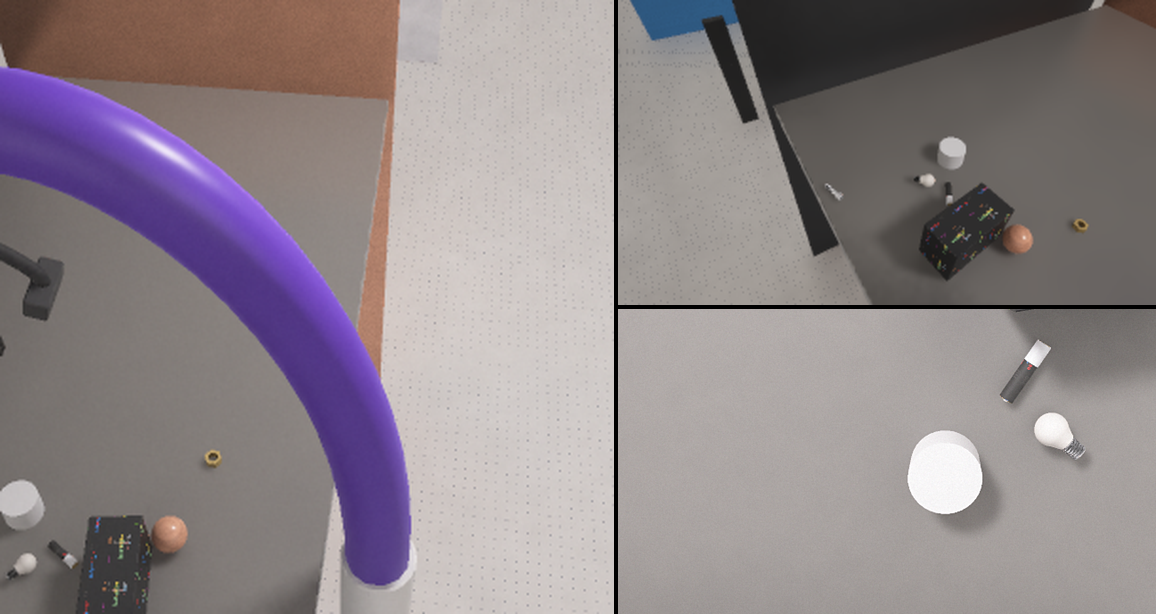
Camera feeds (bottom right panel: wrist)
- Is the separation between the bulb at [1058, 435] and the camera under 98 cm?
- Yes.
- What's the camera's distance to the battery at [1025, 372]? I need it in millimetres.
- Somewhere near 408 mm.
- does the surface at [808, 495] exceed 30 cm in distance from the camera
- Yes.
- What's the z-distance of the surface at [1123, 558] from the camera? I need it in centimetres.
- The surface at [1123, 558] sits about 44.8 cm away.
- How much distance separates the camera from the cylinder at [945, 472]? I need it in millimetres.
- I'd estimate 407 mm.
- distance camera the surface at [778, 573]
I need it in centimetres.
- Around 47.8 cm.
